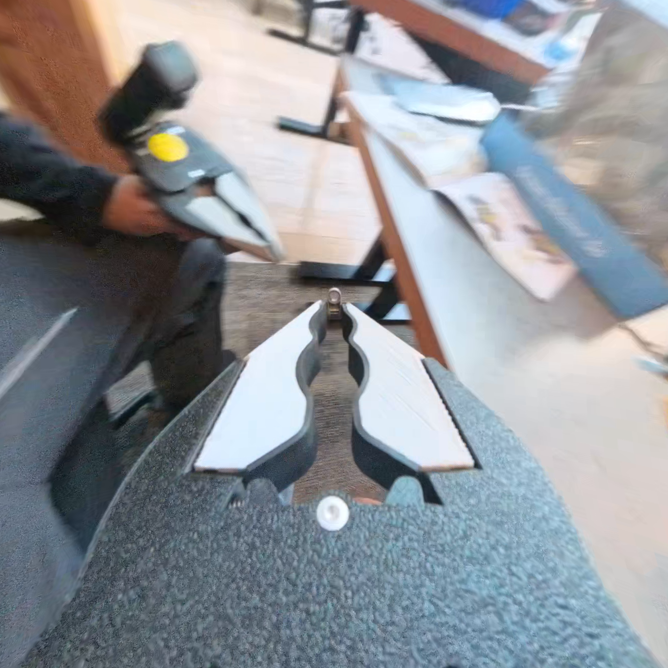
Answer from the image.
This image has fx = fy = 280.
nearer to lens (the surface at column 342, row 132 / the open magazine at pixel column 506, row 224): the open magazine at pixel column 506, row 224
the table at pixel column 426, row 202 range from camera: 12.3 inches
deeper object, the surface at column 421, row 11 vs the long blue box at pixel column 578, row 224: the surface at column 421, row 11
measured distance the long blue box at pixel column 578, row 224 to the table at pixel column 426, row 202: 7.7 inches
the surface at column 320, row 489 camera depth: 30.3 inches
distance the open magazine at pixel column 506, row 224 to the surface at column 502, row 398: 9.1 inches
